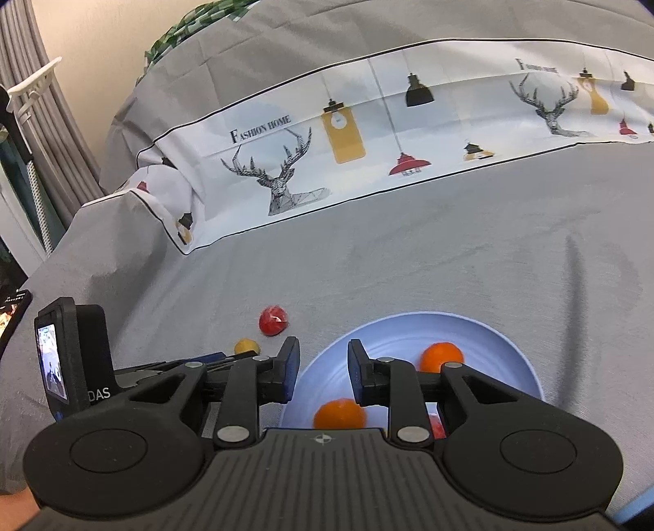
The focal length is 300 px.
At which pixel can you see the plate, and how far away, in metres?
(503, 346), 0.206 metres

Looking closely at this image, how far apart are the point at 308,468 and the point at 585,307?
299 mm

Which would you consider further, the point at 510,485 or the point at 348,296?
the point at 348,296

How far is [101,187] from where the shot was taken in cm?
68.4

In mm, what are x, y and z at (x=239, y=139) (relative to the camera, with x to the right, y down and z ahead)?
(-176, -278, 576)

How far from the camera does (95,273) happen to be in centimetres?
34.0

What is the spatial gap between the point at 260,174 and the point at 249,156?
0.147 feet

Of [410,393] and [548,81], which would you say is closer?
[410,393]

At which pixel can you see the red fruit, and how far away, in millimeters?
(273, 320), 325 millimeters

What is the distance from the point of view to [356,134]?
559 mm

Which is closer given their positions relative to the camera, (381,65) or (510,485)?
(510,485)

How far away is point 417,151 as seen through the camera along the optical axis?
54.0cm

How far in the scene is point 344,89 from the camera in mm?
515

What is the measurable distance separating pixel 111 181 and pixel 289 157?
526mm

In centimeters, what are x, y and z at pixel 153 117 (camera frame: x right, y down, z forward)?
(-38.0, -34.8, 54.2)

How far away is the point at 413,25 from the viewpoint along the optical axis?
1.401 ft

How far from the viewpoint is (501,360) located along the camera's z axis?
0.206m

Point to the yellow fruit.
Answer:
[247, 346]

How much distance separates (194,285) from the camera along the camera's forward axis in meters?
0.462

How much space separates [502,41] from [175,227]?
2.521 ft
